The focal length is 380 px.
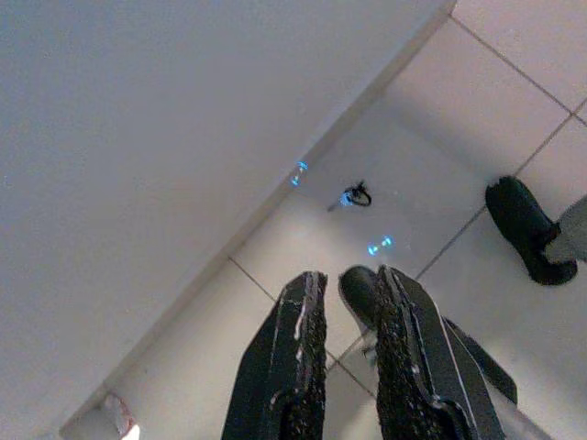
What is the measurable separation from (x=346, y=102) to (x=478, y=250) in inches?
14.02

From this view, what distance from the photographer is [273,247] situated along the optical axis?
2.248 feet

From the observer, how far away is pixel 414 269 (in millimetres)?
668

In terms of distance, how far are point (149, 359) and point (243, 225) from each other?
1.067 feet

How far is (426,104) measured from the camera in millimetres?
674

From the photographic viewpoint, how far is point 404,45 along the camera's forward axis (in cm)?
58.4

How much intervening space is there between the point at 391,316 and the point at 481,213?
65.0cm

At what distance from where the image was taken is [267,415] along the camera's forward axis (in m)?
0.064

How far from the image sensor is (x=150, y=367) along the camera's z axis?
2.265 feet

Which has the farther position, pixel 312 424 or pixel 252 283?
pixel 252 283

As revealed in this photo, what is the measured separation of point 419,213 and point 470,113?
0.202 metres

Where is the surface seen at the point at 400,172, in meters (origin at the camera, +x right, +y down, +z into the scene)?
(0.186, -0.086, 0.674)

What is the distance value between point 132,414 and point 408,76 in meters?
0.807

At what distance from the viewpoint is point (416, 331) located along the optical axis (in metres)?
0.078

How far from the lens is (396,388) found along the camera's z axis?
81 millimetres

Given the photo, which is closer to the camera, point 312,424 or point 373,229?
point 312,424

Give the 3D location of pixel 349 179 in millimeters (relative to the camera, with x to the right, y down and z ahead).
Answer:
(95, -75, 678)

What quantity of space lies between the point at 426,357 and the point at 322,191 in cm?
61.4

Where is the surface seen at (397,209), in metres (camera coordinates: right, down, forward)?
(0.180, -0.020, 0.672)

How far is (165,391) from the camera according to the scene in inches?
27.01
